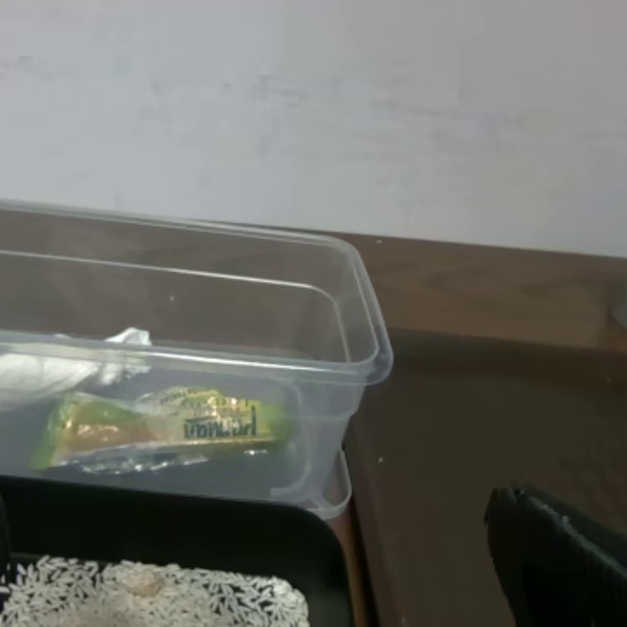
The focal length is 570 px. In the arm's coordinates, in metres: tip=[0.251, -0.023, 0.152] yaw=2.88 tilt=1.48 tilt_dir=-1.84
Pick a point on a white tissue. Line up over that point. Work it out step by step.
White tissue: at (16, 380)
Spot straight below the gripper: below the image
Gap right in the image ≈ -0.090 m
Gap up in the image ≈ 0.134 m
Image right, in the arm's axes = (cos(yaw), sin(yaw)) = (cos(2.88), sin(2.88)) = (-0.966, 0.259)
Image up, in the arm's axes = (-sin(yaw), cos(yaw)) = (-0.259, -0.966)
Move = gap right × image right + gap up × image up = -0.090 × (-0.966, 0.259) + 0.134 × (-0.259, -0.966) = (0.052, -0.153) m
Goal = tip + move = (0.251, -0.023) + (0.052, -0.153) = (0.303, -0.176) m
Distance to move = √(0.052² + (-0.153)²) = 0.162 m
Lined up to begin with (within 0.02 m)? 0.162 ≥ 0.02, so no
